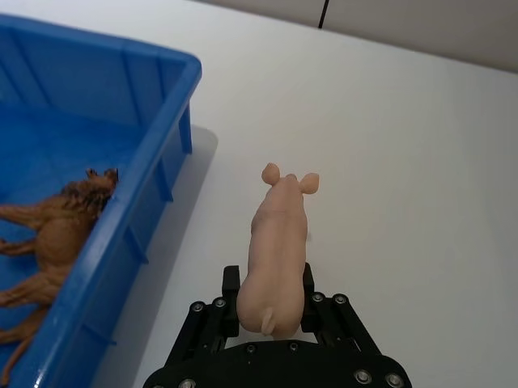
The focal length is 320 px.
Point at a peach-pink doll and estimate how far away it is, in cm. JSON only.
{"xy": [275, 250], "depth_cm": 14.9}
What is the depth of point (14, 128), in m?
0.244
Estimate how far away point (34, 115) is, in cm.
25.3
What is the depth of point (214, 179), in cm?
24.3
